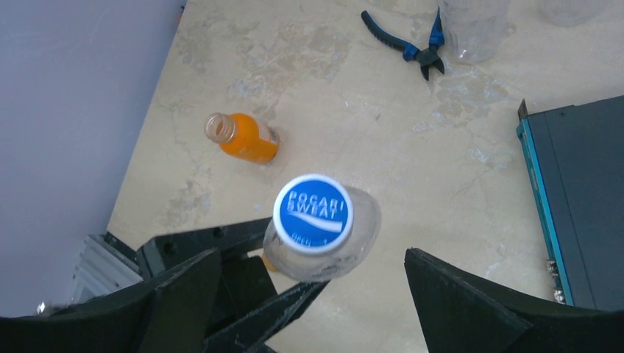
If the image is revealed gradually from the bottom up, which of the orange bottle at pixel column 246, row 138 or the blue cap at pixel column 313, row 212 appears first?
The blue cap
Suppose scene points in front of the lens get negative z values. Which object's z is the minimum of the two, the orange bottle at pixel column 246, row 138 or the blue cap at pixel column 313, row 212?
The orange bottle
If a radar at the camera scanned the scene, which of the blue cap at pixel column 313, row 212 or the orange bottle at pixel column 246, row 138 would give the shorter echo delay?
The blue cap
